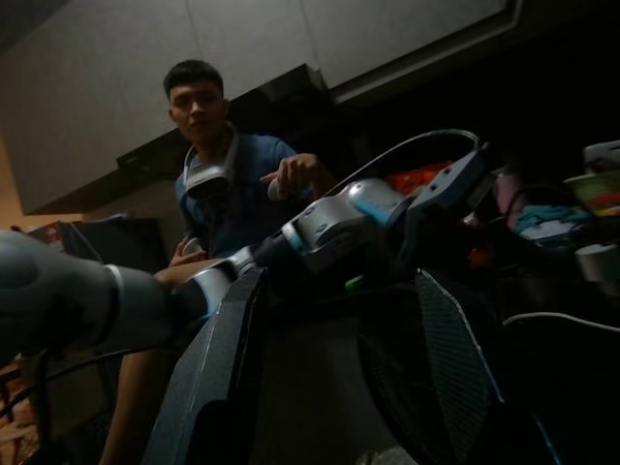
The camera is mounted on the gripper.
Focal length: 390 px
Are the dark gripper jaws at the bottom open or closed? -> Open
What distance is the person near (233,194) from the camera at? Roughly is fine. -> 1071 millimeters, roughly.
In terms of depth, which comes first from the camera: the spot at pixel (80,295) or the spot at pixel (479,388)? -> The closer one is the spot at pixel (479,388).
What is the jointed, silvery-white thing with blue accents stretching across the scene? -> A robot arm
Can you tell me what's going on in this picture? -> In a dimly lit room, a young man in a blue shirt with a white headset around his neck stands behind a silvery-white robot arm, with assorted items off to the right.
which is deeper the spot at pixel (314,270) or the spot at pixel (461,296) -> the spot at pixel (314,270)
